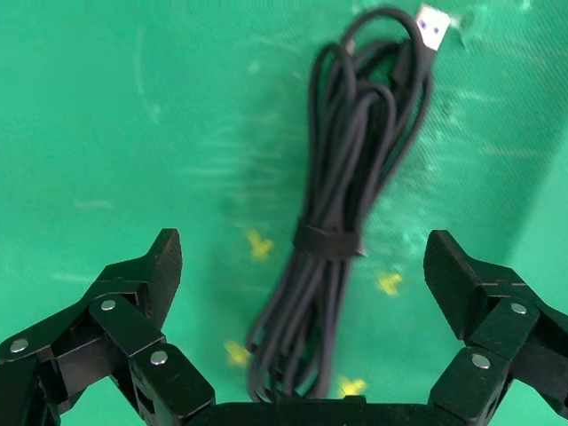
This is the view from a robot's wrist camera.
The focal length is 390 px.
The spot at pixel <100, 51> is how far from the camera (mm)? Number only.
175
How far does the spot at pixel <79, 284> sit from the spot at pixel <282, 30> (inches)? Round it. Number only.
6
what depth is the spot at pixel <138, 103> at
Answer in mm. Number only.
178
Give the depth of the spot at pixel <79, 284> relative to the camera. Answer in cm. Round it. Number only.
20
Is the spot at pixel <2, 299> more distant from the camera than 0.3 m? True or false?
False
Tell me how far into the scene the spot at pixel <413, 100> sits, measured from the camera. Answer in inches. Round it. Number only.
6
